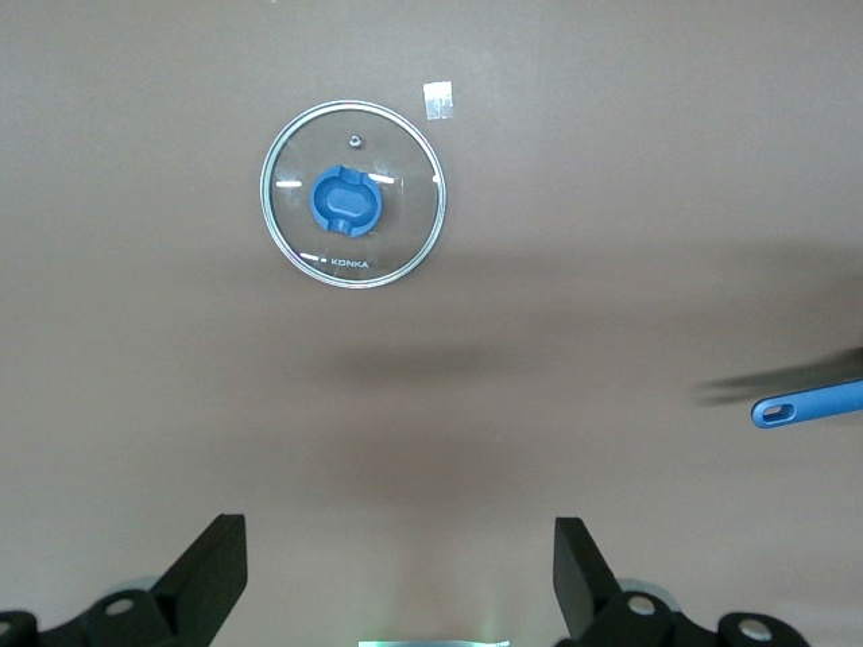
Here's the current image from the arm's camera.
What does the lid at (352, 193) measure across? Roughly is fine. 17 cm
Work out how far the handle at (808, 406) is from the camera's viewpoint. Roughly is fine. 48 cm
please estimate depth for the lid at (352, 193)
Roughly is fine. 45 cm
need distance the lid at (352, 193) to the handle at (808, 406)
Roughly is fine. 46 cm
